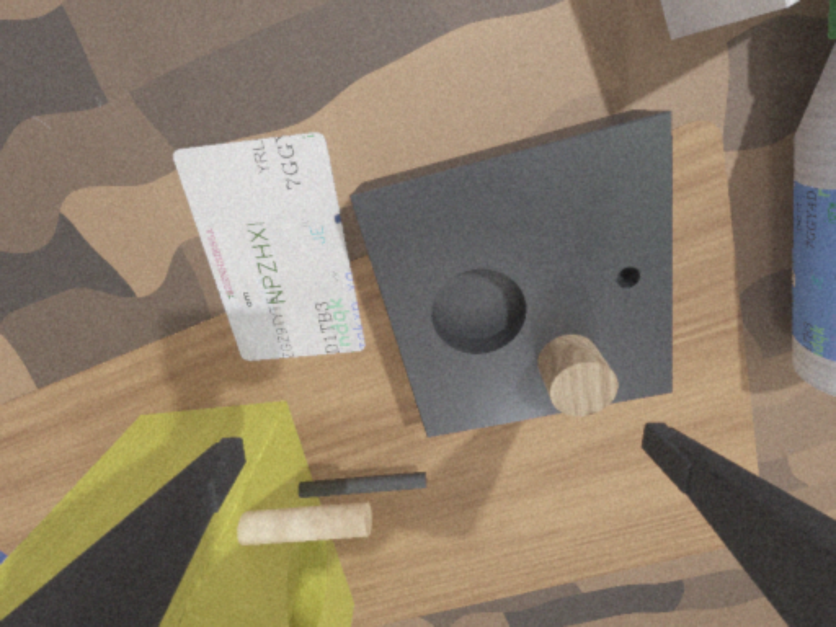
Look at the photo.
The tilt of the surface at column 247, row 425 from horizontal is 90°.
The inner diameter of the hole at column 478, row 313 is 32 millimetres.
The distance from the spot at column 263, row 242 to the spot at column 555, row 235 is 105 millimetres.
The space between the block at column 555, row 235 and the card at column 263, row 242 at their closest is 10 millimetres.
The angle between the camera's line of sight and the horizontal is 64°.
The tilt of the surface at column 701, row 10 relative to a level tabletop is 90°.
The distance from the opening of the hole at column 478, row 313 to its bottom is 11 millimetres.
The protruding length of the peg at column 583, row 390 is 18 millimetres.
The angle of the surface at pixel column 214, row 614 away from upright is 0°.
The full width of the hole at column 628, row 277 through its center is 7 millimetres.
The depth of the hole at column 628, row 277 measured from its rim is 7 millimetres.
